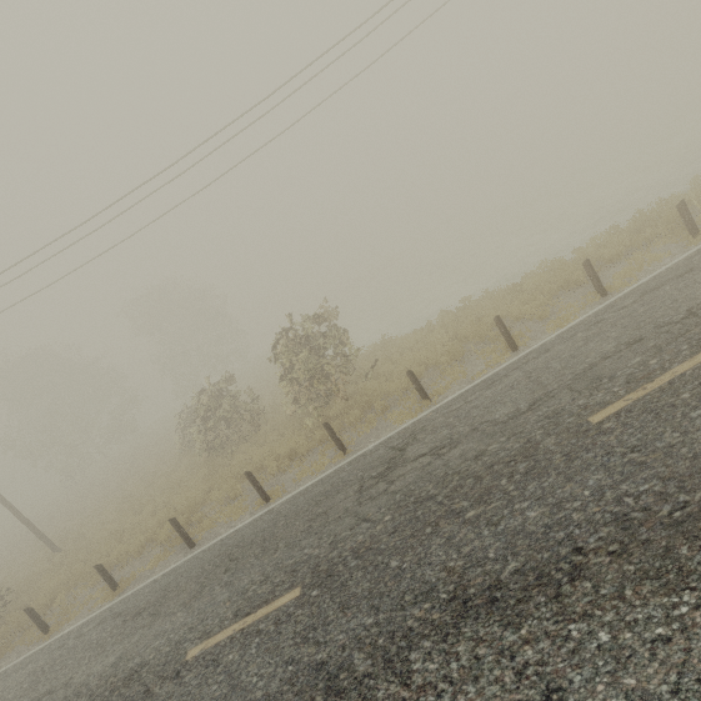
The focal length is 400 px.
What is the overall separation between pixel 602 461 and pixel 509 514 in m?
1.37

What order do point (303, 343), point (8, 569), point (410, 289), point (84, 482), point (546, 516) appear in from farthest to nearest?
point (84, 482)
point (410, 289)
point (8, 569)
point (303, 343)
point (546, 516)

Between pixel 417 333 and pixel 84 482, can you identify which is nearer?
pixel 417 333

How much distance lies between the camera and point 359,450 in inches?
411

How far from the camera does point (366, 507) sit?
7488 mm

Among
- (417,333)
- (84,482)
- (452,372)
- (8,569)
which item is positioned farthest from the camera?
(84,482)

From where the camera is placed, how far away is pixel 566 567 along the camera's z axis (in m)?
4.45

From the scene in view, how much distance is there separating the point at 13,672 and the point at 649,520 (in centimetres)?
1450

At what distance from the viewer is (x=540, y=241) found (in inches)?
842

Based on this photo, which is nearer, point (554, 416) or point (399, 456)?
point (554, 416)

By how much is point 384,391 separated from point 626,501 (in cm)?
811

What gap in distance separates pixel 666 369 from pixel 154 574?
12577mm

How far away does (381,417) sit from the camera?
1158 cm

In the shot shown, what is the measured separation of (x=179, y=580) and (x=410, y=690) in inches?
279

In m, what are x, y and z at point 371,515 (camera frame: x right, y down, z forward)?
(0.35, 2.89, 7.19)

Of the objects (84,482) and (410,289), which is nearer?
(410,289)

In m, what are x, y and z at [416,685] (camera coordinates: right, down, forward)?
(0.66, 3.41, 4.25)

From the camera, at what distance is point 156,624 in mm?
8057

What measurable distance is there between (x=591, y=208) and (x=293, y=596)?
23.2 meters

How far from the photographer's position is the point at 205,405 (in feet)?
57.8

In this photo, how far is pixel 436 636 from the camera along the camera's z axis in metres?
4.58
